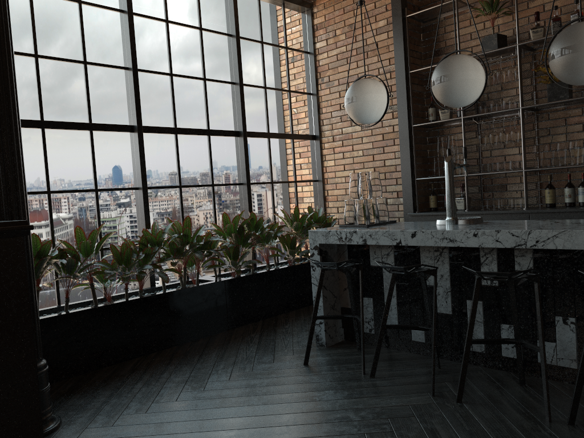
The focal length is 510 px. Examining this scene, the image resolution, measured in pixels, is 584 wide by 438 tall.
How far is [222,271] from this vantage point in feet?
17.2

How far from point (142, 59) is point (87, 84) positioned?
61 cm

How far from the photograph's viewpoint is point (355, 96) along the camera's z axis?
370 centimetres

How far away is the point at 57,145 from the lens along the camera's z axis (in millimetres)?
4086

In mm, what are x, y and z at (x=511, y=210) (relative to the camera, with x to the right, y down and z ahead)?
(2026, -82, 4673)

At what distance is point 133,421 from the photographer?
2.78 metres

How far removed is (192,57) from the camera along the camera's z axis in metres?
5.03

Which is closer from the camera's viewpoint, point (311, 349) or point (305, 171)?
point (311, 349)

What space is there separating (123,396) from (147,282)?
156 cm

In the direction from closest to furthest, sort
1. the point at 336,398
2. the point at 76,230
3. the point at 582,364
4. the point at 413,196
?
1. the point at 582,364
2. the point at 336,398
3. the point at 76,230
4. the point at 413,196

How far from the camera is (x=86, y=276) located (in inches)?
140

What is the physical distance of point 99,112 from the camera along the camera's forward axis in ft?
14.2

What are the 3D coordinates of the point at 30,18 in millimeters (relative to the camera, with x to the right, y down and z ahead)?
(-2048, -1570, 3961)

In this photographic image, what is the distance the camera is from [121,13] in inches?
177

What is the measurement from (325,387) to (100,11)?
142 inches

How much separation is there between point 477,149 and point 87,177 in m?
3.84

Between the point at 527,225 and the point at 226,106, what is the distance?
3.34m

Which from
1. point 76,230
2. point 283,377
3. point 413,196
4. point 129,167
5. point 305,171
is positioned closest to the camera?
point 283,377

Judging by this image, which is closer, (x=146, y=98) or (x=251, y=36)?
(x=146, y=98)

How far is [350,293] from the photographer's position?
11.8 feet

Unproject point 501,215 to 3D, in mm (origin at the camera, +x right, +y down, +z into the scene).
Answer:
(1946, -29, 4695)

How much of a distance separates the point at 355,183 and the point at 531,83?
2294mm

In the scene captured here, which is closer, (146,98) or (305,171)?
(146,98)
